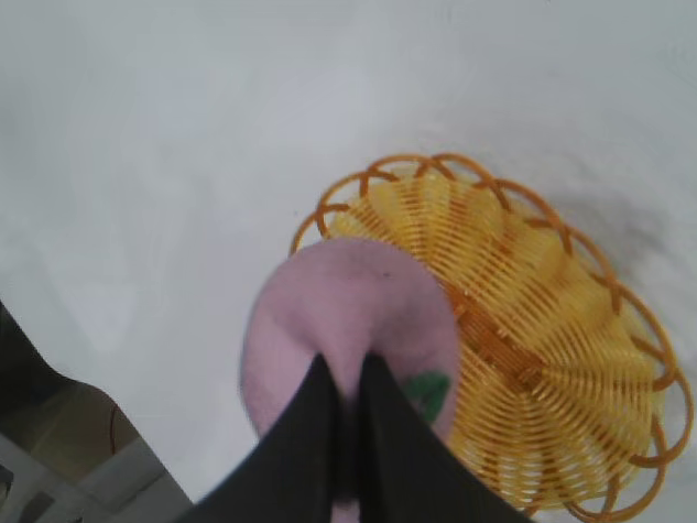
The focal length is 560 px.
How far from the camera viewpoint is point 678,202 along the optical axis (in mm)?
234

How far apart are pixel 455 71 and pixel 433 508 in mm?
238

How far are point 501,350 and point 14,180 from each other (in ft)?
1.067

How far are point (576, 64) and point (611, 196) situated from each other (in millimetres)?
61

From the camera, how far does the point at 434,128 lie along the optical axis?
27.3 centimetres

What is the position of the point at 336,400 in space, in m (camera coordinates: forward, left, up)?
(0.100, 0.002, -0.025)

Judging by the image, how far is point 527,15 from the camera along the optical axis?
0.259m

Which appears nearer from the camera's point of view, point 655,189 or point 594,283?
point 594,283

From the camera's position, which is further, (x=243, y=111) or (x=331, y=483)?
(x=243, y=111)

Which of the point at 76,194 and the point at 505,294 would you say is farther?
the point at 76,194

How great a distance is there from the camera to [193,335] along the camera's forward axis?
318mm

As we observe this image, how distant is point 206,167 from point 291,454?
260 mm

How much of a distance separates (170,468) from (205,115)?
20.0cm

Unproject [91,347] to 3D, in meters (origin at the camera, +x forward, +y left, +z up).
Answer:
(0.345, 0.154, -0.052)

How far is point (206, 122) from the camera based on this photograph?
320 mm

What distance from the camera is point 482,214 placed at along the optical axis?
24.0 cm

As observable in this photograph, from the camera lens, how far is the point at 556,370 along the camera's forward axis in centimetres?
23.7

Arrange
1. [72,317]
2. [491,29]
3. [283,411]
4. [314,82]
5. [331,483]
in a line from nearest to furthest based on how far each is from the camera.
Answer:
[331,483] → [283,411] → [491,29] → [314,82] → [72,317]

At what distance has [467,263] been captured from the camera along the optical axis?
25.3cm

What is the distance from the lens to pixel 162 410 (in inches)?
12.76

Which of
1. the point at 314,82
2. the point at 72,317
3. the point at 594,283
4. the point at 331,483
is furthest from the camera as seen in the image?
the point at 72,317

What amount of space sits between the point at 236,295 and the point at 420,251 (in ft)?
0.355

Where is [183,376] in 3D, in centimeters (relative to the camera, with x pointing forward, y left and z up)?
(32.0, 9.2, -6.4)
